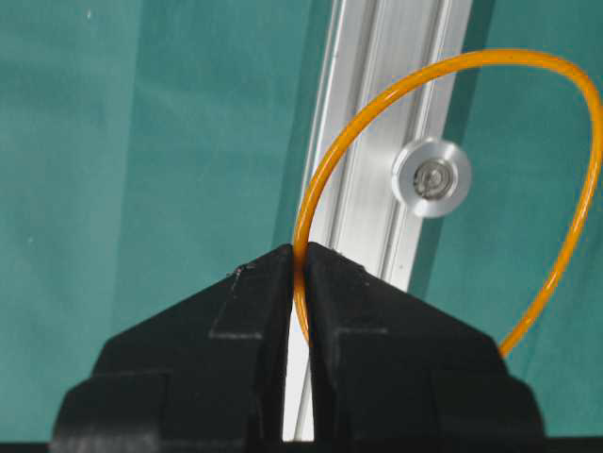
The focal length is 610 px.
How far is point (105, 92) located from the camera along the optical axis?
29.5cm

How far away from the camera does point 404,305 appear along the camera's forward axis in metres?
0.10

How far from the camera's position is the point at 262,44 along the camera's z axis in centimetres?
29.9

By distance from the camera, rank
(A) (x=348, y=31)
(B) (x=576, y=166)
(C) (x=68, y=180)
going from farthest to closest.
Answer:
(B) (x=576, y=166)
(C) (x=68, y=180)
(A) (x=348, y=31)

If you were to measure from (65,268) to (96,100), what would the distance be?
89 mm

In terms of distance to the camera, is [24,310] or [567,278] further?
[567,278]

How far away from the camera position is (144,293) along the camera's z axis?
32.9 centimetres

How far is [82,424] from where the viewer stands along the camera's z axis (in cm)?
6.7

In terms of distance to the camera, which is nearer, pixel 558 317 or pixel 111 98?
pixel 111 98

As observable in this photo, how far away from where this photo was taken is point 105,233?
1.038 ft

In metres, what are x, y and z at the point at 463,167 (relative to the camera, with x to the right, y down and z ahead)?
(0.070, -0.029, 0.259)

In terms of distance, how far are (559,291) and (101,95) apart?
0.913ft

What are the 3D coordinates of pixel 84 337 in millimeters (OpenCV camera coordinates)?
(-116, 55, 332)

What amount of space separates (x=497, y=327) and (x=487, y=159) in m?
0.10

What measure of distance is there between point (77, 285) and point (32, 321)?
0.03 metres

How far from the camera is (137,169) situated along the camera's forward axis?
30.8 centimetres

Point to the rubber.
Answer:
(509, 56)

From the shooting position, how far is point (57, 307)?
1.066 ft
